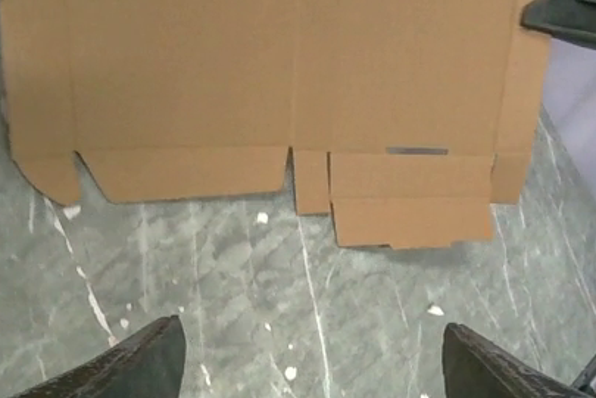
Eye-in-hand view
How far ahead of the fingertips, along the approach axis, is the box near <187, 44>? No need to be exact.
202 mm from the fingertips.

With respect to the gripper, is the box near <187, 44> located on the left or on the right?
It's left for the box near <187, 44>.

